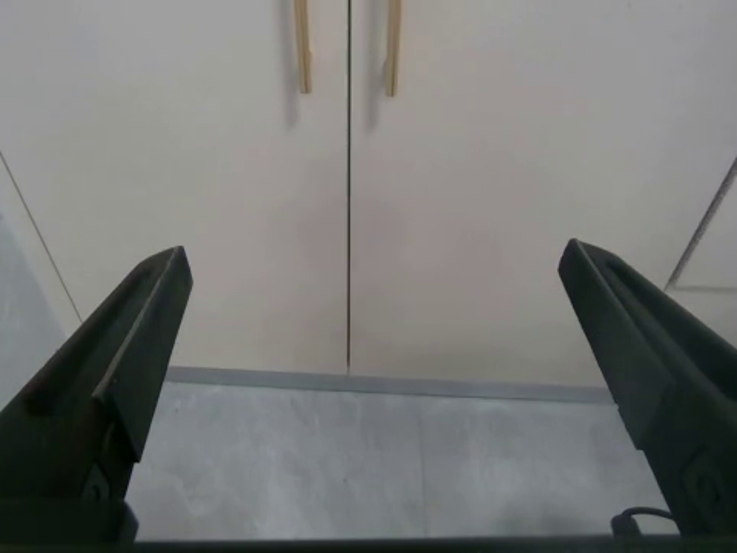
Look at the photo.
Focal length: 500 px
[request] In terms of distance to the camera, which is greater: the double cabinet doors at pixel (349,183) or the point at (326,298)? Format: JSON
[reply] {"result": "point at (326,298)"}
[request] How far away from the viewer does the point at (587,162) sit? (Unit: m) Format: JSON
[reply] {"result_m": 0.521}
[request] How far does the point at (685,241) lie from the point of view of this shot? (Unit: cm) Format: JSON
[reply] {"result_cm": 58.3}
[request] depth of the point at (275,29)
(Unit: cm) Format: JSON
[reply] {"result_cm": 44.2}
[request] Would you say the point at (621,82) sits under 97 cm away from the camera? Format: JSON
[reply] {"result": true}
